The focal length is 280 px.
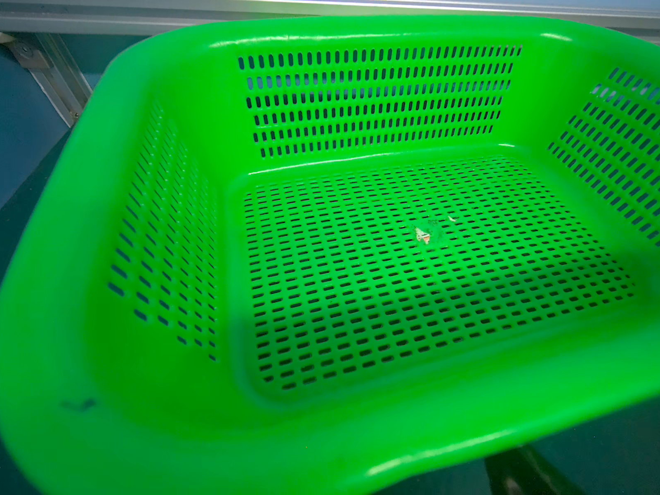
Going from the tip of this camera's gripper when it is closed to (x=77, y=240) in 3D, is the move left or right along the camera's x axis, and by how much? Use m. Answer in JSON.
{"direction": "left", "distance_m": 0.085}

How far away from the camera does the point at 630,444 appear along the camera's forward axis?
13.3 cm

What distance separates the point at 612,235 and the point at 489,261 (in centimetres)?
11.5

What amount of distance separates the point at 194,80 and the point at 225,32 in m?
0.037

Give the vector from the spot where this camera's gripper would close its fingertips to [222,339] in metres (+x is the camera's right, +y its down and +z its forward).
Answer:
(-0.065, -0.006, 0.068)

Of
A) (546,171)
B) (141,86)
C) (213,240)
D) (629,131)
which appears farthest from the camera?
(546,171)

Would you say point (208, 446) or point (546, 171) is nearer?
point (208, 446)

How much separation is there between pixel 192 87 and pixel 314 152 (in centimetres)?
10.4

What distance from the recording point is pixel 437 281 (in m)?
0.193

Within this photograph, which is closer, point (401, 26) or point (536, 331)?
point (536, 331)

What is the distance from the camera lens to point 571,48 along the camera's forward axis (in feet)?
0.773

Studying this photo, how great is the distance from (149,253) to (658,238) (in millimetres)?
330

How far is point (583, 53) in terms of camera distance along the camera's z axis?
233 mm

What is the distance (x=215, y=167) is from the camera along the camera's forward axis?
0.231 m

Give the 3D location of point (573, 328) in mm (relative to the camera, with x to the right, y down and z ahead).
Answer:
(162, 50, 173)

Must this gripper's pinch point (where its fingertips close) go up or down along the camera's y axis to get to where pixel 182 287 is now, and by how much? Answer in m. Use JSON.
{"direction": "up", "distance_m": 0.037}

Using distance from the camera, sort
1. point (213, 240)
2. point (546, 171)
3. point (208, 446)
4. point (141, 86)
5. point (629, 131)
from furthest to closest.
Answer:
point (546, 171) → point (629, 131) → point (213, 240) → point (141, 86) → point (208, 446)

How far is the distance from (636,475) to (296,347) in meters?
0.185

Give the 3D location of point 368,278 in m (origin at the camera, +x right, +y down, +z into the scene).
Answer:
(0.027, 0.021, 0.193)

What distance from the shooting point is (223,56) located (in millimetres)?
200

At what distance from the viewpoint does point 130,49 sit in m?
0.179

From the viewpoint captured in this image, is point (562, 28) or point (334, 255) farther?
point (562, 28)

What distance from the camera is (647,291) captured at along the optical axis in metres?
0.190

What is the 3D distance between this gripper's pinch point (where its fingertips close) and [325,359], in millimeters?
69

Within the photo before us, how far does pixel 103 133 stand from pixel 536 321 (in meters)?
0.258

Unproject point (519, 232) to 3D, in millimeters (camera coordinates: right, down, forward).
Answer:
(159, -11, 224)

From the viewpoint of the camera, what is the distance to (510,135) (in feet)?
0.949
